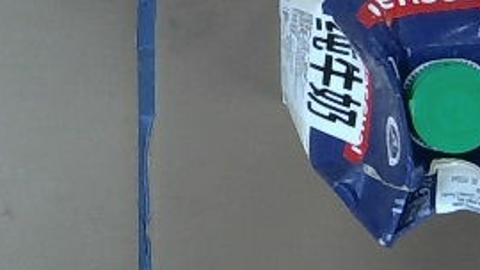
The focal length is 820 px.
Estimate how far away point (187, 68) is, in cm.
47.1
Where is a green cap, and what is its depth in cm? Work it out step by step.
Pixel: (459, 111)
Edge pixels: (461, 61), (461, 151)
Size in the image = 151 - 61 = 90 px
Physical size ≈ 3.1 cm
Depth = focal length × physical size / size in the image = 820 × 3.1 / 90 = 28.2 cm
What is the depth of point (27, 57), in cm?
46.8
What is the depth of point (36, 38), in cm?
46.6
